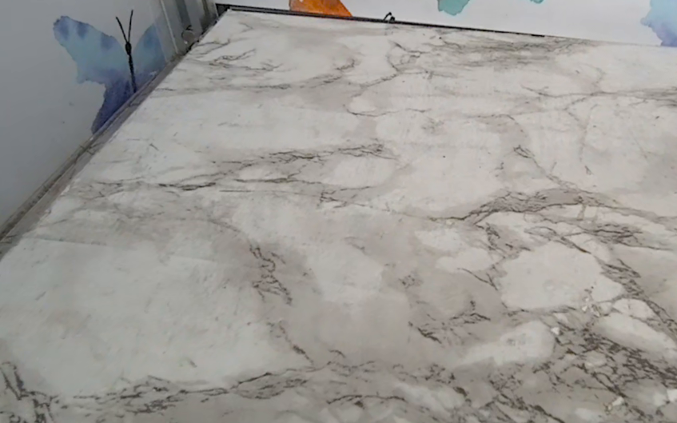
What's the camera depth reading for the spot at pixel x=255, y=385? 23.3cm.
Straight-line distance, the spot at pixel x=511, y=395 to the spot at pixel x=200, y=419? 12.2cm.
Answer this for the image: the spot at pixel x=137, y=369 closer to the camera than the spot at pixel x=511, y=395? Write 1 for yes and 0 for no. 0
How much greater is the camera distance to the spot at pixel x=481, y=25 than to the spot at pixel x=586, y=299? 22.2cm.
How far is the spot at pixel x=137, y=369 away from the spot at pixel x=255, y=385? 5.0cm.
